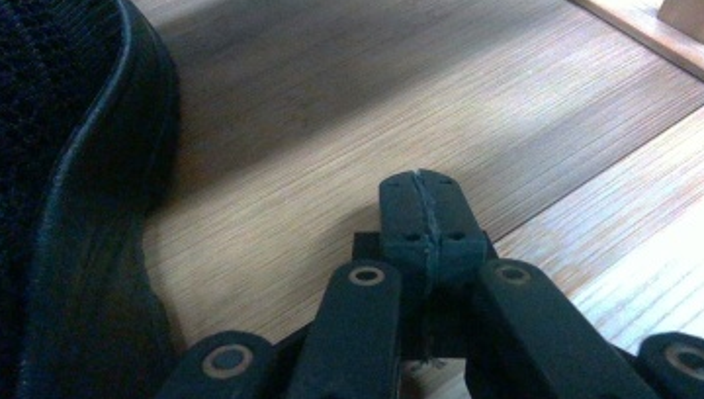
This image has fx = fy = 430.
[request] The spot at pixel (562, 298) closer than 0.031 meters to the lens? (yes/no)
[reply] No.
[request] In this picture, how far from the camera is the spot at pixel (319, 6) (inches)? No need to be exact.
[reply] That's 7 inches.
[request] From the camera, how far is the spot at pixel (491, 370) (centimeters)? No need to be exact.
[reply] I'd estimate 7 centimeters.
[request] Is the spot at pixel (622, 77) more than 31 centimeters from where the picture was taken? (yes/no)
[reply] No.
